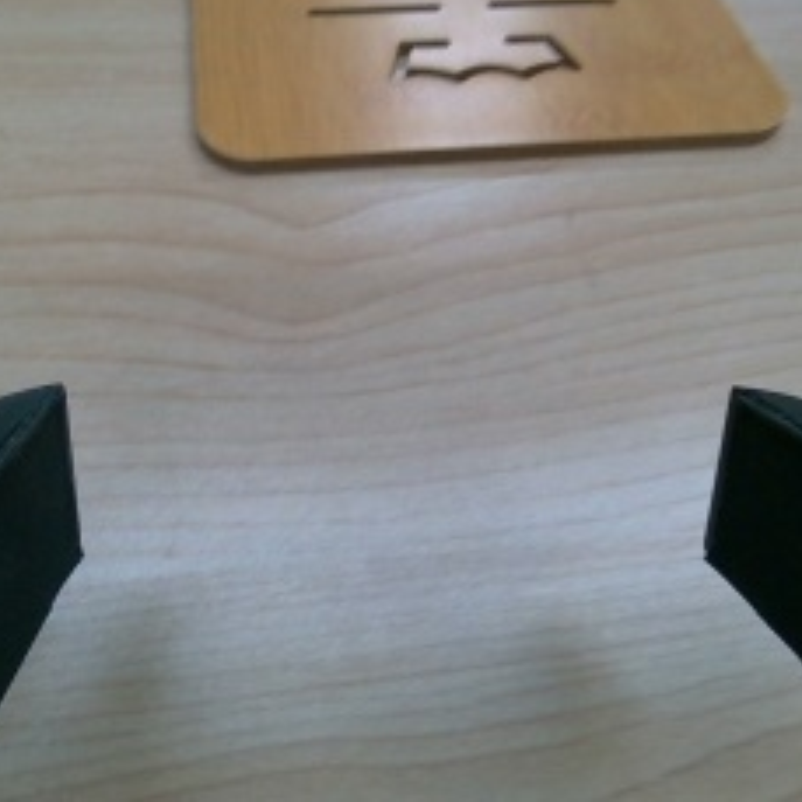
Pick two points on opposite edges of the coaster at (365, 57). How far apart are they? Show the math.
True span ≈ 14.1 cm
Opposite edges: (194, 63), (761, 63)
Span in pixels = 761 − 194 = 567 px
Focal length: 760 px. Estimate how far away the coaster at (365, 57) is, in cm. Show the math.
Depth = focal length × true span / span in pixels = 760 × 14.1 / 567 = 18.9 cm
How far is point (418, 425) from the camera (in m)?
0.136
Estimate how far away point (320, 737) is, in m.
0.110
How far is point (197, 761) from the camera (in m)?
0.107
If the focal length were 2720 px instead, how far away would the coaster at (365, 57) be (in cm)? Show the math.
Depth = focal length × true span / span in pixels = 2720 × 14.1 / 567 = 67.6 cm
